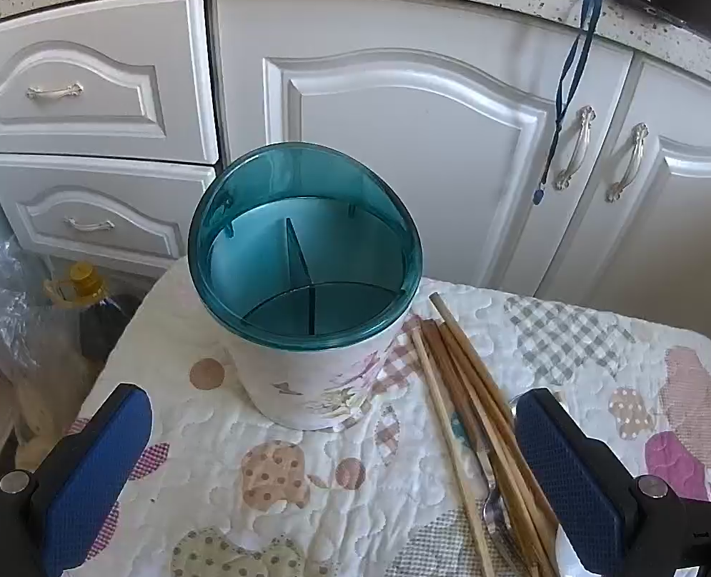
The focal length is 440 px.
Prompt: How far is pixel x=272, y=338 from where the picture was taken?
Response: 0.19 m

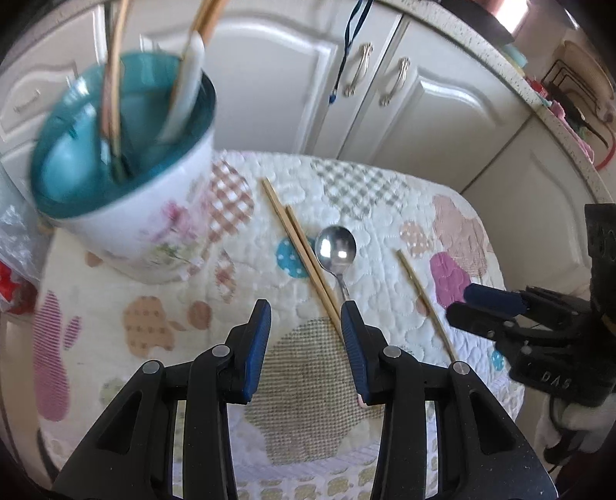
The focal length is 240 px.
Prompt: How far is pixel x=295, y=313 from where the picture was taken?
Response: 0.18 m

